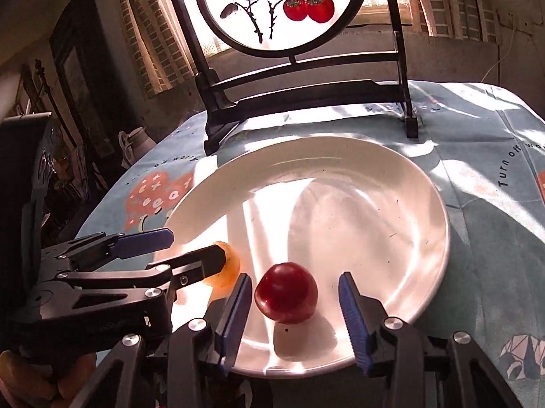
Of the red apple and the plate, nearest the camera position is the red apple.
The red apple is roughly 0.038 metres across.
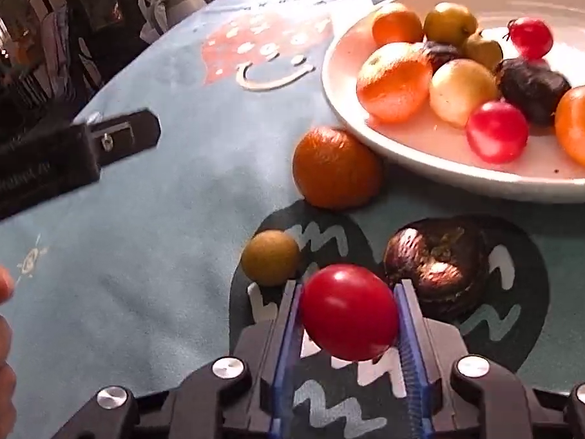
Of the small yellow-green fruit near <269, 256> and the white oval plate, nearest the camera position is the white oval plate.
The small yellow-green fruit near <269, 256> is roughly 0.028 metres across.
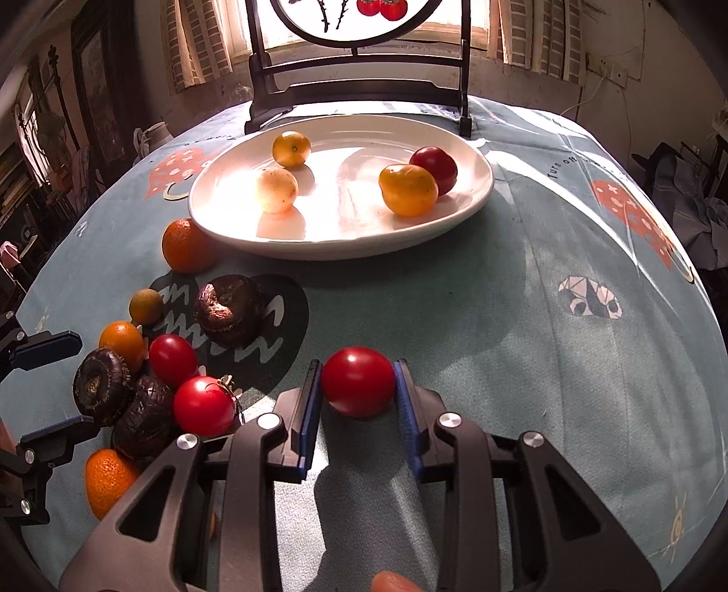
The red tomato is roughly 0.030 metres across.
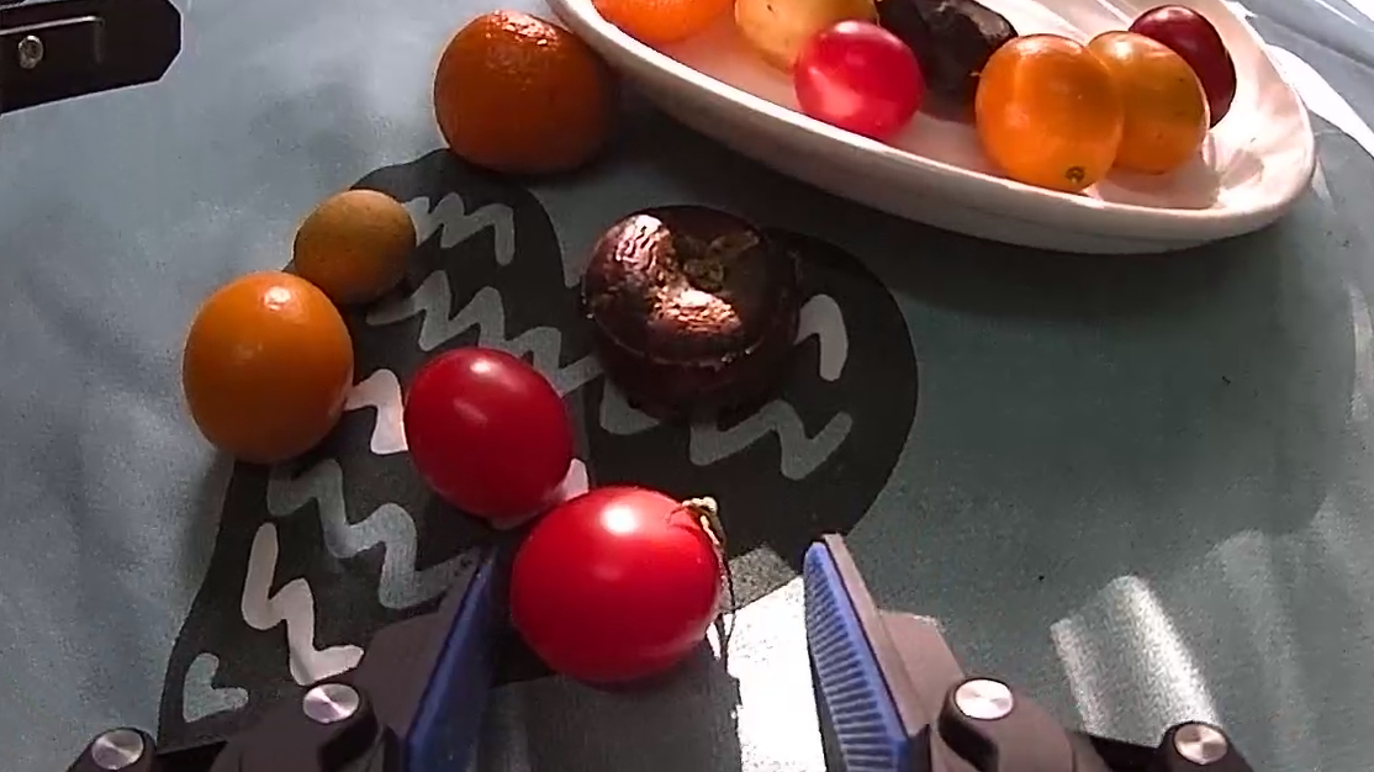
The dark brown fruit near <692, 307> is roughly 0.039 metres across.
